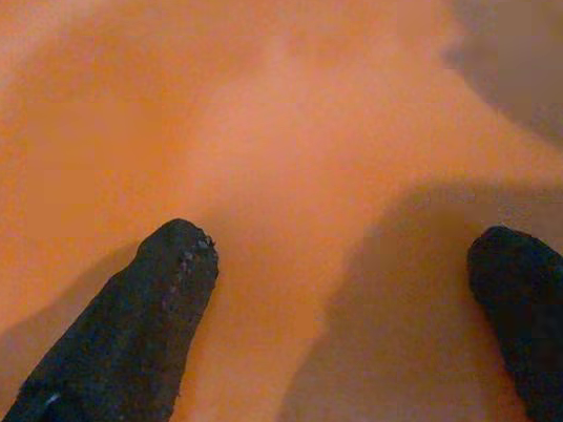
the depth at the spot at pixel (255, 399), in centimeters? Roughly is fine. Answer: 9cm
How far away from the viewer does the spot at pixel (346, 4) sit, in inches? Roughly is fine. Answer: 6in
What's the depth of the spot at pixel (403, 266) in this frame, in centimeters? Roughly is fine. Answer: 10cm
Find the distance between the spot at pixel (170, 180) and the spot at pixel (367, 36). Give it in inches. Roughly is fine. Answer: 3in
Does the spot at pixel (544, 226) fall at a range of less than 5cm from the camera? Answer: No
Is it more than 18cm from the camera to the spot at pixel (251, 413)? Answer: No
